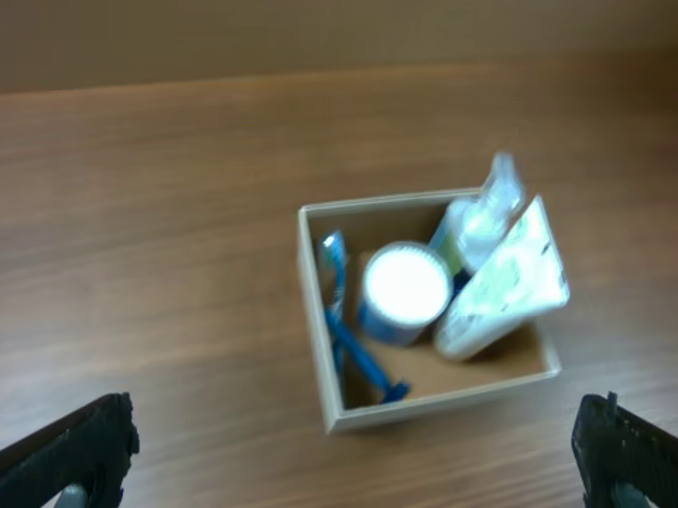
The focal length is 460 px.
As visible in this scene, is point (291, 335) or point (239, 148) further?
point (239, 148)

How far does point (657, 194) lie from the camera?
1.926 ft

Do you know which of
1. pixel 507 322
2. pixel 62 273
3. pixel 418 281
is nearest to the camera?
pixel 507 322

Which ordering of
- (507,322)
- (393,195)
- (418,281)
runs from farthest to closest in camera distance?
(393,195)
(418,281)
(507,322)

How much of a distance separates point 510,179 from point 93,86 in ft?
1.771

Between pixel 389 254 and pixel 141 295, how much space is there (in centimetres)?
25.7

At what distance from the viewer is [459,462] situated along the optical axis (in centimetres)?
41.8

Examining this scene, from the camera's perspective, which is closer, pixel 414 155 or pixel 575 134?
pixel 414 155

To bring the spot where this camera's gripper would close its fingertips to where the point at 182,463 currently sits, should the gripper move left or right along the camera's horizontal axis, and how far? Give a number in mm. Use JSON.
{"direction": "left", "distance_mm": 139}

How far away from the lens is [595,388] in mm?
458

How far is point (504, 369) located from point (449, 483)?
0.124m

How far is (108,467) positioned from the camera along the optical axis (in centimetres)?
8.8

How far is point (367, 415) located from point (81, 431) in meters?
0.293

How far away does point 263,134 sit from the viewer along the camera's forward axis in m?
0.588

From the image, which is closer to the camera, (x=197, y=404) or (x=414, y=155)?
(x=197, y=404)

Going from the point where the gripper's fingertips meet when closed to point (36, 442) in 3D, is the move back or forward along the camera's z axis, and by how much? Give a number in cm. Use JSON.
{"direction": "back", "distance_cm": 2.3}

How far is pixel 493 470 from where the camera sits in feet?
1.367

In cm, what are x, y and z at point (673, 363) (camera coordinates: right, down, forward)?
(36.2, 11.8, 47.7)

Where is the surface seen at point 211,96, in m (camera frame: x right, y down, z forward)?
(-0.168, -0.209, 0.613)

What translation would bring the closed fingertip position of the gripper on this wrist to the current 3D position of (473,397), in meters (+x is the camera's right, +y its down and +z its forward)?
(0.108, 0.084, 0.278)

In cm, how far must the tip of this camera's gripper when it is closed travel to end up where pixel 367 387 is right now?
36.0

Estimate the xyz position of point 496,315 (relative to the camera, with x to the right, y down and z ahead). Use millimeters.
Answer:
(119, 46, 341)

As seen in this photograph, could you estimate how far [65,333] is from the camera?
452 millimetres

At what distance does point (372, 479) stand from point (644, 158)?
55.9 cm

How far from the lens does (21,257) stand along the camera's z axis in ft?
1.600

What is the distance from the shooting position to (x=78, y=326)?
45.6 cm
